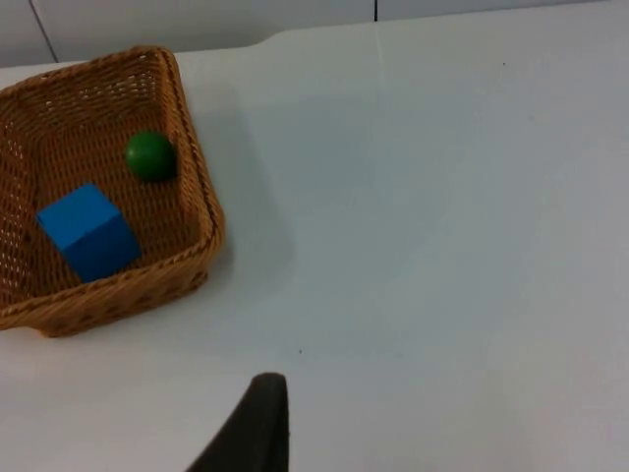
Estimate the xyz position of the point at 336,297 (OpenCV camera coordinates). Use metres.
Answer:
(0.018, 0.034, 0.465)

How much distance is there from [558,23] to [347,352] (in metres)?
0.494

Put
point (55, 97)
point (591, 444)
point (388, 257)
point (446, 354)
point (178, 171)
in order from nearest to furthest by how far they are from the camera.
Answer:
1. point (591, 444)
2. point (446, 354)
3. point (388, 257)
4. point (178, 171)
5. point (55, 97)

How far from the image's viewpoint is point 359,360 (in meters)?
0.427

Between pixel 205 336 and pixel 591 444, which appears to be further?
pixel 205 336

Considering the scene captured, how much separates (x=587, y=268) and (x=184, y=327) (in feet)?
1.023

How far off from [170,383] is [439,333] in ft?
0.645

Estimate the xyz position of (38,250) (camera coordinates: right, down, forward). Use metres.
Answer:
(-0.231, -0.003, 0.509)

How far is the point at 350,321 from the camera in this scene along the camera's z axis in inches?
17.68

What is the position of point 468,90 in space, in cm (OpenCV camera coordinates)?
(15.9, -16.7, 62.0)

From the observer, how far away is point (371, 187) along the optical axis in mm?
540

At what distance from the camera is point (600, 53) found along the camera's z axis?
0.645 m

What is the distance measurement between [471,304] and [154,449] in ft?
0.809

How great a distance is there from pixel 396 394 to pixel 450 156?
0.249 m

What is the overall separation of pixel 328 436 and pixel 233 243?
189 millimetres

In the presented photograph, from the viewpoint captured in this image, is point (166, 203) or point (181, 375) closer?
point (181, 375)

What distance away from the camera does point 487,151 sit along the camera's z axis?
55.8cm

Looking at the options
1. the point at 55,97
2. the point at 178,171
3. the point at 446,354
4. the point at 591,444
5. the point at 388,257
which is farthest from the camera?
the point at 55,97

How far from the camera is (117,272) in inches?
19.13

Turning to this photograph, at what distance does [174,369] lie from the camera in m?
0.435

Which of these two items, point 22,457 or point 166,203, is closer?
point 22,457

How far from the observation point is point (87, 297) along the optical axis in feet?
1.334

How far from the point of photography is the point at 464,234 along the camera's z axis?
0.495 metres
